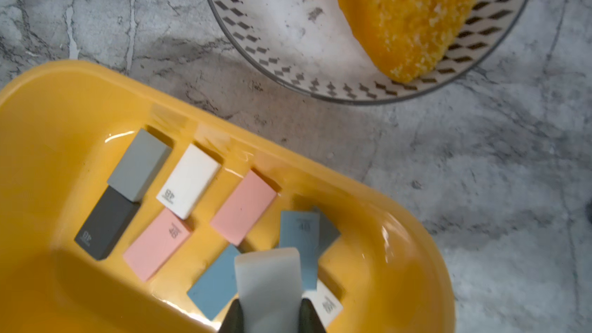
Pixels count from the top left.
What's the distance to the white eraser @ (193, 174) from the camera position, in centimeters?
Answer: About 16.4 cm
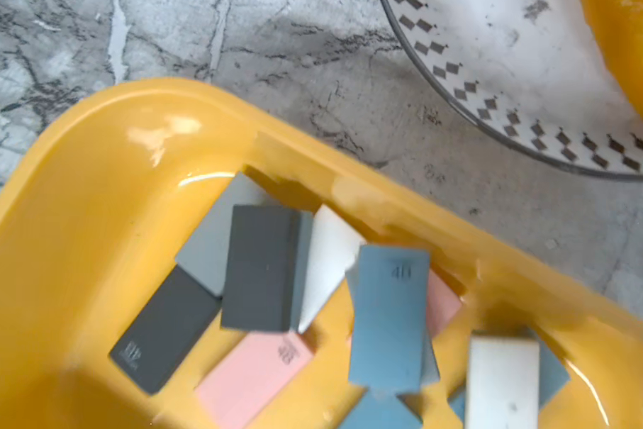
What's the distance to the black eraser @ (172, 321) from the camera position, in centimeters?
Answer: About 19.8 cm
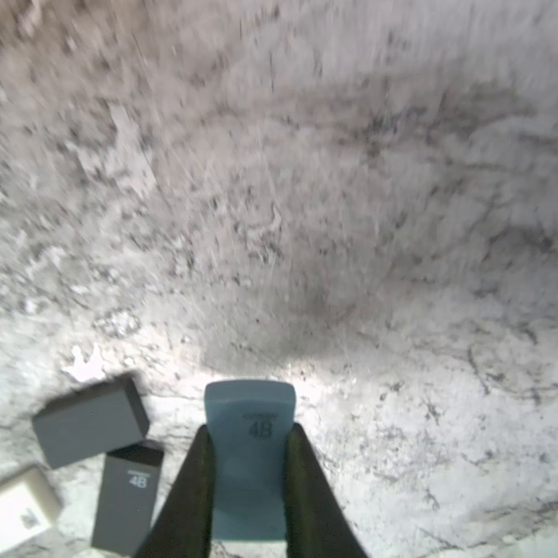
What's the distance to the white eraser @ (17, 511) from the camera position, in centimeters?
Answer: About 14.6 cm
